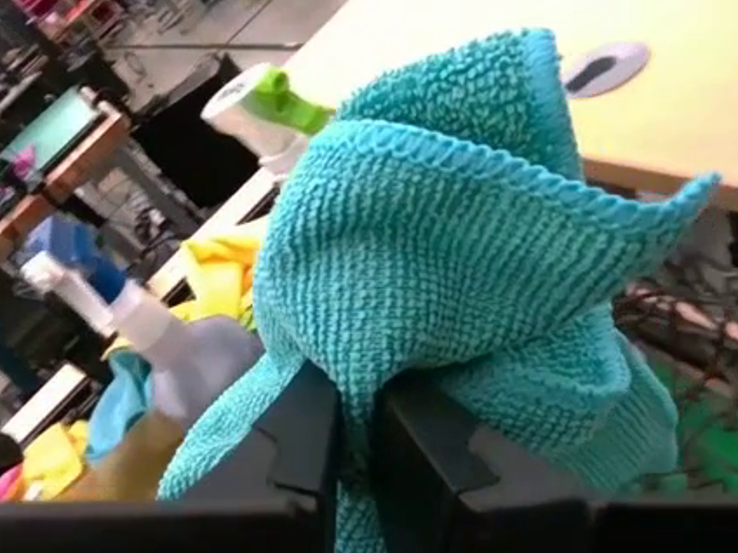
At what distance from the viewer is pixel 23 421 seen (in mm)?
746

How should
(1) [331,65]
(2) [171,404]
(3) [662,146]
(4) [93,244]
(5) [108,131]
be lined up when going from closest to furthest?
(4) [93,244]
(2) [171,404]
(3) [662,146]
(1) [331,65]
(5) [108,131]

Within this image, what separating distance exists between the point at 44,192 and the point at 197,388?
5.571 feet

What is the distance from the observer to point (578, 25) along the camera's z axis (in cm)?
64.5

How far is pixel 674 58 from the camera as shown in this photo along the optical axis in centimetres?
53.6

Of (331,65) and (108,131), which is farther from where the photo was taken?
(108,131)

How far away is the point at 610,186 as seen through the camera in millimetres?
512

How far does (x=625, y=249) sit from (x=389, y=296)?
3.6 centimetres

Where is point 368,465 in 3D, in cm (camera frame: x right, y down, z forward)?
(0.0, 3.2, 9.7)

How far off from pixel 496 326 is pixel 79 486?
562 mm

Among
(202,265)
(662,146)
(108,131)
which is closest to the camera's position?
(662,146)

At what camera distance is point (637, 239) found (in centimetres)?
9.1

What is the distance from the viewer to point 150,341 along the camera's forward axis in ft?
1.27

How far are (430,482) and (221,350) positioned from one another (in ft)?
1.16

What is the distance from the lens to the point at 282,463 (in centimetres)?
6.3

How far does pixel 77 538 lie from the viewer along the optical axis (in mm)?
33

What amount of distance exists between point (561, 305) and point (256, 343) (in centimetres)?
34.0

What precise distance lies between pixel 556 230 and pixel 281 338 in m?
0.05

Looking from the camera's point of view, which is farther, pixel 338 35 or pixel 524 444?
pixel 338 35

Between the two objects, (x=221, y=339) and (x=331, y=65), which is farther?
(x=331, y=65)

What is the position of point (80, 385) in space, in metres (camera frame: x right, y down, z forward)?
(-0.395, 0.150, 0.730)

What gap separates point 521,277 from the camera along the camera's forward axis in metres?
0.10

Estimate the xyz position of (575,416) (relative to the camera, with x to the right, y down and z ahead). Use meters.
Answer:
(0.035, 0.024, 0.102)
